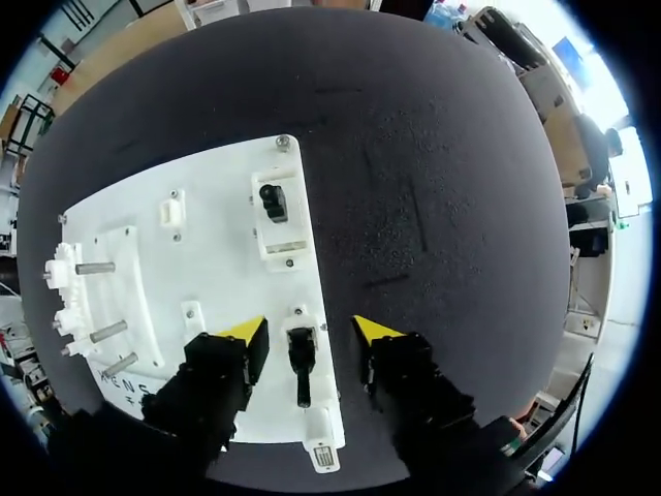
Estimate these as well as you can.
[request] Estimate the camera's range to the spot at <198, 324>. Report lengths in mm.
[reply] It's 131 mm away.
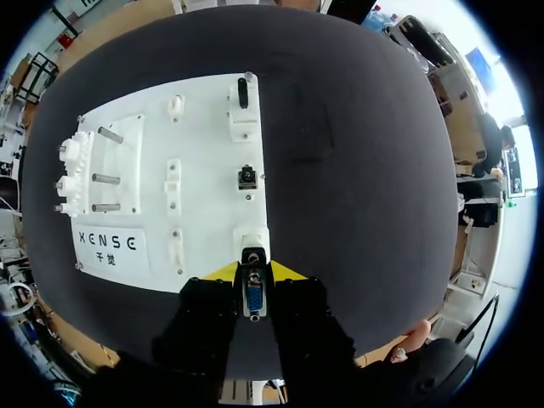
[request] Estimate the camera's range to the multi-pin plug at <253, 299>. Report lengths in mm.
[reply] It's 91 mm away.
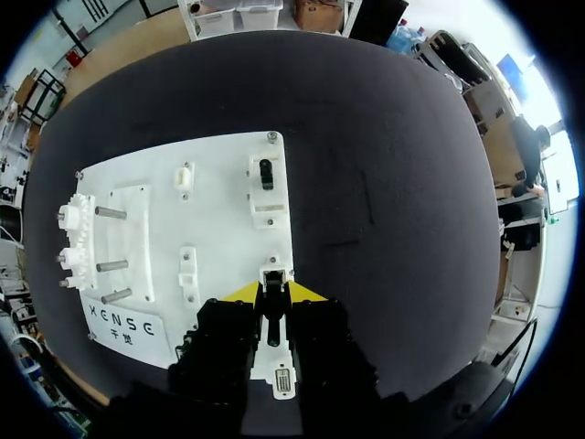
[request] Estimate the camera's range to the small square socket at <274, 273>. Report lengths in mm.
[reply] It's 142 mm away.
